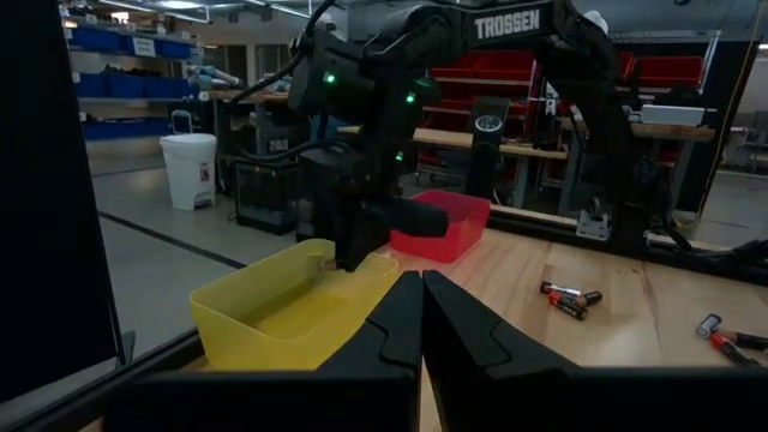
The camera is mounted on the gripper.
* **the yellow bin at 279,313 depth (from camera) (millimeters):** 431
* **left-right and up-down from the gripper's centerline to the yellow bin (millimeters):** 130 to the left; 190 down
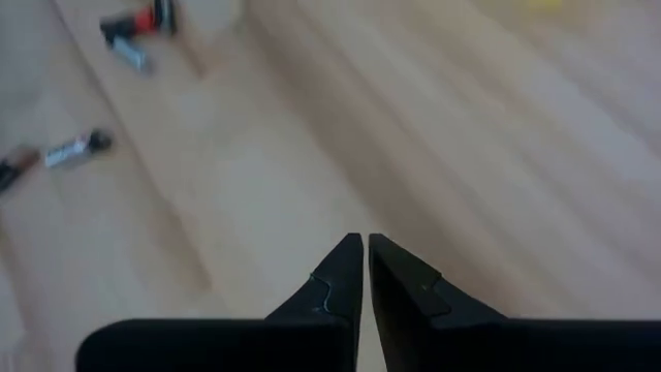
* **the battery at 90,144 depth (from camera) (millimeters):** 255
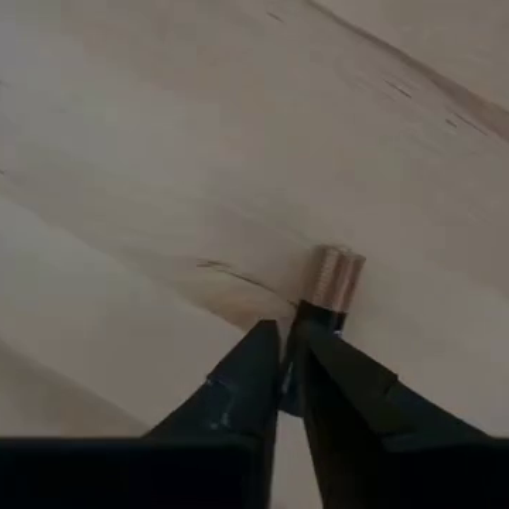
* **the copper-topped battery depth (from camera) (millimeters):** 130
